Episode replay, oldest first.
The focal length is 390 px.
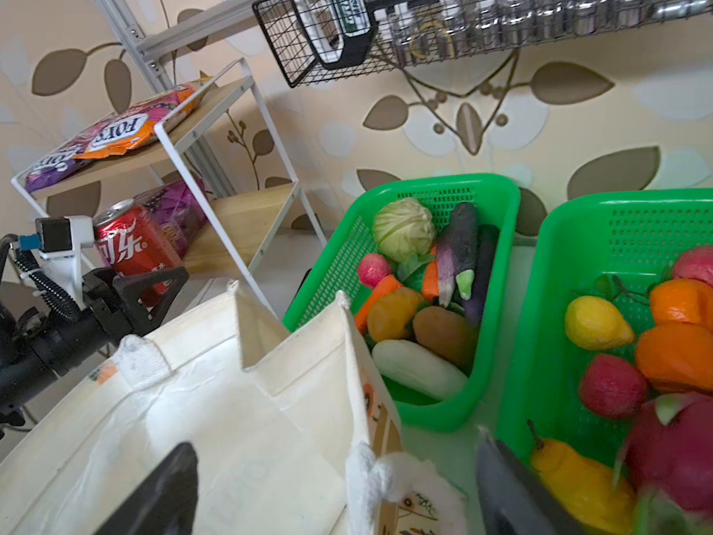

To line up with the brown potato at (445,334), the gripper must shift right.
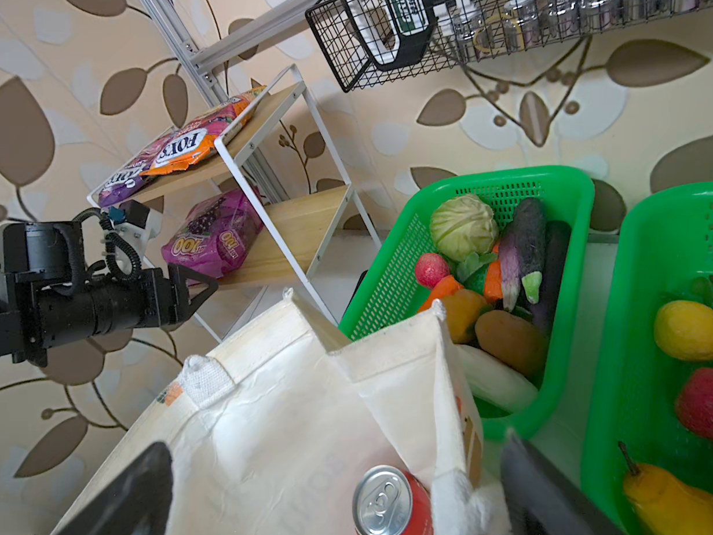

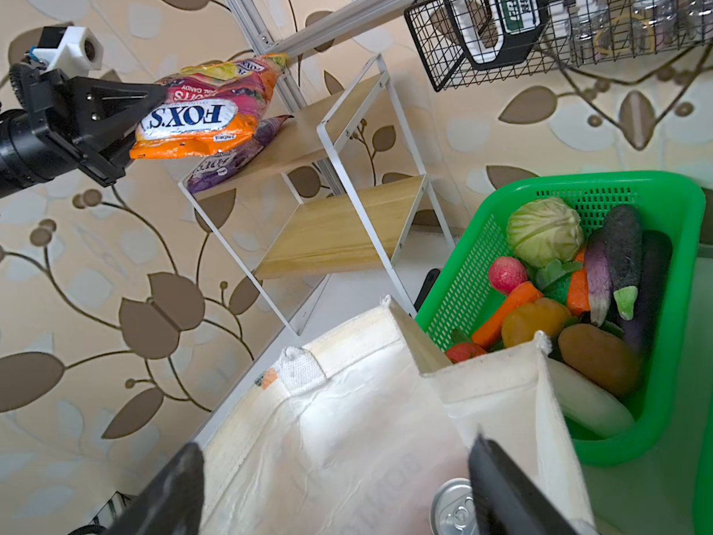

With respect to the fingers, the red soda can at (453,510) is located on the right.
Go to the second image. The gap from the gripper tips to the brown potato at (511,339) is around 0.38m.
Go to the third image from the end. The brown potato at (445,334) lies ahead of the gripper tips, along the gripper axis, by 0.29m.
